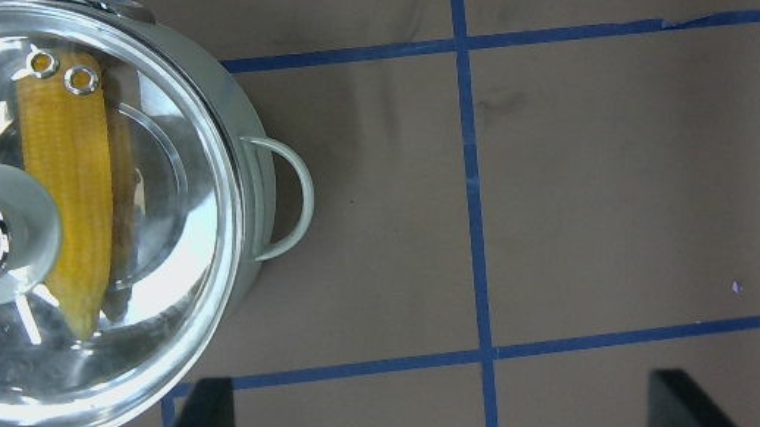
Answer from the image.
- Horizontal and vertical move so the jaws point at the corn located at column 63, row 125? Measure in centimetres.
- Just 20.3 cm to the left and 4.2 cm up.
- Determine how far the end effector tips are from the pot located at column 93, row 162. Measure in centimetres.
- I estimate 31.8 cm.
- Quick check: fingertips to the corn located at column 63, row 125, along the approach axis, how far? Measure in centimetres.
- 24.7 cm ahead.
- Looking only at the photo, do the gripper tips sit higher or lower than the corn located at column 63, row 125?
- The gripper tips are lower in the photo.
